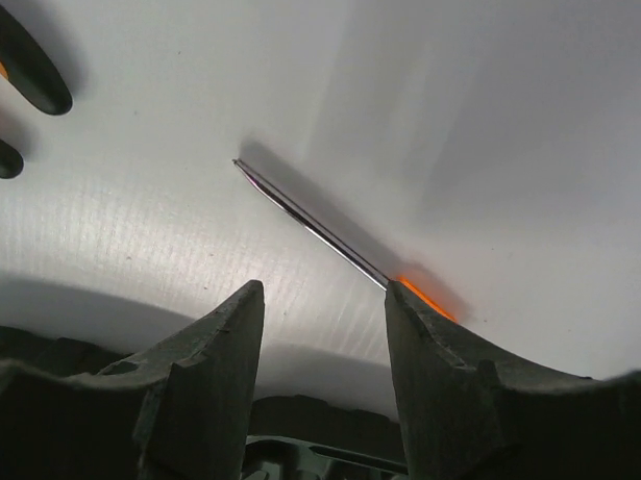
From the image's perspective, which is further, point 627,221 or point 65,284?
point 65,284

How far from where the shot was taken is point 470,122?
0.147 m

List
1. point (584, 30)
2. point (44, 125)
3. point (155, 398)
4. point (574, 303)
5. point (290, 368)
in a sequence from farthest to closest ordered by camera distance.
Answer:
1. point (290, 368)
2. point (574, 303)
3. point (44, 125)
4. point (584, 30)
5. point (155, 398)

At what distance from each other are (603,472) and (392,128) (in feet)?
0.421

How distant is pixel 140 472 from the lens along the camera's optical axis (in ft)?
0.189

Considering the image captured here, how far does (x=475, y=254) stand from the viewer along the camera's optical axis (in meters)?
0.170

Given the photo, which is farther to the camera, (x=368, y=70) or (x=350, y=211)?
(x=350, y=211)

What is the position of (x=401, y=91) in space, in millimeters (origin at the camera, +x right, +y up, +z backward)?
(29, 53, -144)

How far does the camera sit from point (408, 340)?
108 millimetres

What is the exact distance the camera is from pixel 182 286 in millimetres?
187

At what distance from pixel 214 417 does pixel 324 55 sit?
4.64 inches

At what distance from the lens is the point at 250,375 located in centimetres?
12.1

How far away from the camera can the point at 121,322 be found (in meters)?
0.198

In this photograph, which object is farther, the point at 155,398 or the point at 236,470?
the point at 236,470

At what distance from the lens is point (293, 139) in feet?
0.505

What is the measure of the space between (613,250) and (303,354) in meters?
0.145

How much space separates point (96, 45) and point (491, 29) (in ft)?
0.447

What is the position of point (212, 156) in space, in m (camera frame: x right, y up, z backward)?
(-0.042, 0.032, -0.159)

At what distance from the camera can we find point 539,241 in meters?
0.166

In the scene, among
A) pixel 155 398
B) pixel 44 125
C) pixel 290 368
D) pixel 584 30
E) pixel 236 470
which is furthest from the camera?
pixel 290 368

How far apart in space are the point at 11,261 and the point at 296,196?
0.445ft

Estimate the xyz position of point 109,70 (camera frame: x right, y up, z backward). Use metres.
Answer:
(-0.076, 0.061, -0.147)

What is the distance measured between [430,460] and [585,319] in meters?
0.136
